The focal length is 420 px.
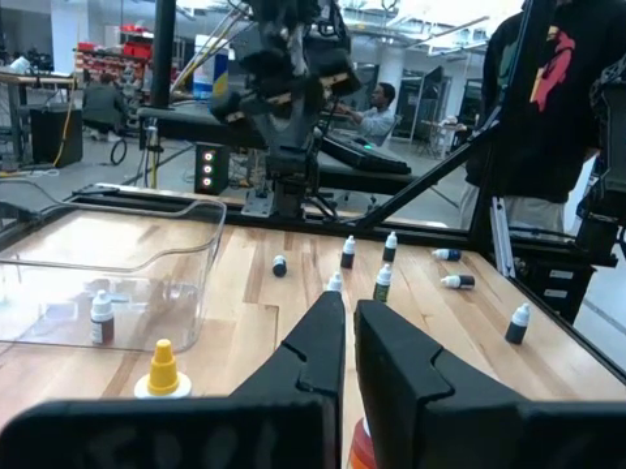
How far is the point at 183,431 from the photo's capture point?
0.114 ft

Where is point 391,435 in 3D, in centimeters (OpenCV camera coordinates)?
(1.3, 3.4, 7.1)

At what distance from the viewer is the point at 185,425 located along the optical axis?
0.114 feet

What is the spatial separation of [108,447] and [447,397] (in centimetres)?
4.2

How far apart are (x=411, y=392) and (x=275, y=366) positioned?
21 millimetres

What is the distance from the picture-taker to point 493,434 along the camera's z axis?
0.133ft

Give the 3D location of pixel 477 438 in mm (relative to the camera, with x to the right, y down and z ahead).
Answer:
(17, 21, 43)

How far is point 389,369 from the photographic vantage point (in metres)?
0.073

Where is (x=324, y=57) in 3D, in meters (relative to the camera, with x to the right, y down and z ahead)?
(0.013, -0.204, 0.489)

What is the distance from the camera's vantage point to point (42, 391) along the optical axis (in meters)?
0.291

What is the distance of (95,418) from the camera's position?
0.034m

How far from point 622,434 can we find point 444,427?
0.021 metres

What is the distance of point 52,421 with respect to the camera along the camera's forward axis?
3.5 cm

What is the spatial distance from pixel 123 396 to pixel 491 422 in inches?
12.28

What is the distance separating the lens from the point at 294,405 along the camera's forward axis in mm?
35

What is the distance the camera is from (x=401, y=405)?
0.220ft
